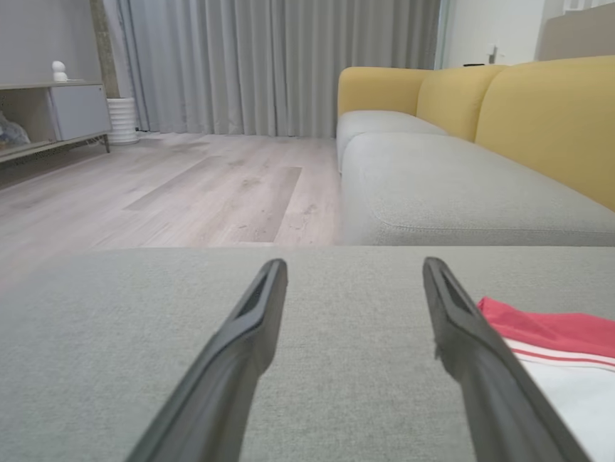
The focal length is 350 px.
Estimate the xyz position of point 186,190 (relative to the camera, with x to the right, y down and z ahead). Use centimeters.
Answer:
(-62.0, -20.8, 189.4)

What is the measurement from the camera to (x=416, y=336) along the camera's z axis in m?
0.265

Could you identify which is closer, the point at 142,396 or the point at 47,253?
the point at 142,396

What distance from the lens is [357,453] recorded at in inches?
7.27

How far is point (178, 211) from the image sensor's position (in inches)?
63.61

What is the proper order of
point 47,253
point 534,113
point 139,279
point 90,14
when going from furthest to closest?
1. point 90,14
2. point 47,253
3. point 534,113
4. point 139,279

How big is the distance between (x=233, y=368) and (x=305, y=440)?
0.154 m

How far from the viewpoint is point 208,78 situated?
11.390 ft

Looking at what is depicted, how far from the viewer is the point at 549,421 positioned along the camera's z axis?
53 millimetres

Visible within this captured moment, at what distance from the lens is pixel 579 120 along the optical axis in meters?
0.837

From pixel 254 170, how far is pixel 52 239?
118.4 cm

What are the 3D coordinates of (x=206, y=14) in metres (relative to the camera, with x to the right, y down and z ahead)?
(-0.904, -1.946, 3.269)

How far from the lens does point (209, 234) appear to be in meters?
1.378

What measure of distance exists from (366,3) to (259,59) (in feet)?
3.608

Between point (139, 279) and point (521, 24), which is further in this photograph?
point (521, 24)

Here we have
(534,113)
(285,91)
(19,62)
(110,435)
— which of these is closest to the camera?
(110,435)

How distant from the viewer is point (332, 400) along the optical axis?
0.217 meters

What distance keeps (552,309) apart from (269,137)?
11.167 feet

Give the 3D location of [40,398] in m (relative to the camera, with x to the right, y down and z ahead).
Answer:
(-0.169, 0.107, 0.233)

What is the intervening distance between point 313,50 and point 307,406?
11.703ft

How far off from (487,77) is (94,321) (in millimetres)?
1705

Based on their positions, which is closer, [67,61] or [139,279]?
[139,279]

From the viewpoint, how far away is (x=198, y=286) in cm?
35.6
